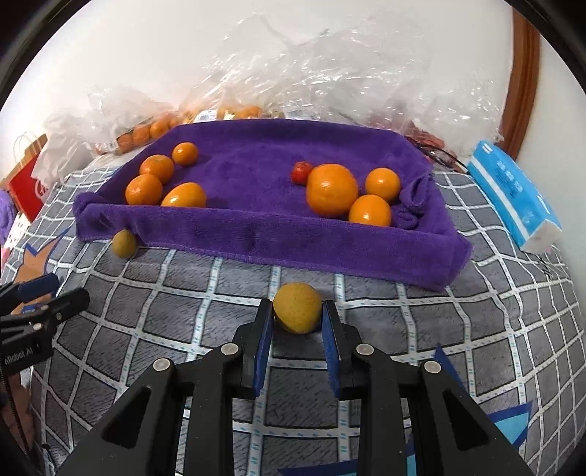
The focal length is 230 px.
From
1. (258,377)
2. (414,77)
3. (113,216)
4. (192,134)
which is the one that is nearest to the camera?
(258,377)

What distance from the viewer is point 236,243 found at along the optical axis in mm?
145

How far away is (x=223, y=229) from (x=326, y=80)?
0.869 feet

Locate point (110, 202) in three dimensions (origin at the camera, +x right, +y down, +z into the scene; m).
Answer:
(-0.191, -0.048, 0.170)

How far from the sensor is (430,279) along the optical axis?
133mm

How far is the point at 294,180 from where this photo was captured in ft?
0.68

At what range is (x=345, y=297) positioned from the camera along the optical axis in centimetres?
13.7

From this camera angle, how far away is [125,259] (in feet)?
0.49

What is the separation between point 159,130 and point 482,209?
529 millimetres

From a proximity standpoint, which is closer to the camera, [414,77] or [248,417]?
[248,417]

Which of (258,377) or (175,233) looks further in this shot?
(175,233)

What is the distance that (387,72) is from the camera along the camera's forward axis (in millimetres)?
204

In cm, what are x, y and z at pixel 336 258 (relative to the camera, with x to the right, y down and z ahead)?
(2.4, 0.6, 14.1)

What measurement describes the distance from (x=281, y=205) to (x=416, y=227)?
0.386 ft

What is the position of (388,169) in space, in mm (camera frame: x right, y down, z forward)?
(82, -72, 185)

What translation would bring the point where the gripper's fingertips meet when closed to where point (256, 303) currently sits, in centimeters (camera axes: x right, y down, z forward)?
(-2.6, -0.4, 0.5)

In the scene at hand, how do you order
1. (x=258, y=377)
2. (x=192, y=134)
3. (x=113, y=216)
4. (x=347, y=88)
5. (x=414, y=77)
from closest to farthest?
(x=258, y=377) → (x=113, y=216) → (x=414, y=77) → (x=347, y=88) → (x=192, y=134)

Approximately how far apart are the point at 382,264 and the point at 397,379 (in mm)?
84

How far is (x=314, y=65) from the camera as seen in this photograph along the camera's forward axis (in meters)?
0.25

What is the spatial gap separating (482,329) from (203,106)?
47.4 cm

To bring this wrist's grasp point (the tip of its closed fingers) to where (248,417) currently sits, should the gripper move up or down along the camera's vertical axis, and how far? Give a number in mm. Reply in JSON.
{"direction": "down", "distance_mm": 46}

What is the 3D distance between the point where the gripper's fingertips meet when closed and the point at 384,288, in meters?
0.06

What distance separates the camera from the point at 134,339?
0.353ft

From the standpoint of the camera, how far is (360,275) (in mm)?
145

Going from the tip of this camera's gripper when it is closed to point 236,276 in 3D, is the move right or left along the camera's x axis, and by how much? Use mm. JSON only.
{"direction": "left", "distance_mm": 42}

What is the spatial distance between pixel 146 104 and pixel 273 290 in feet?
1.32

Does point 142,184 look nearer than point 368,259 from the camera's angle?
No
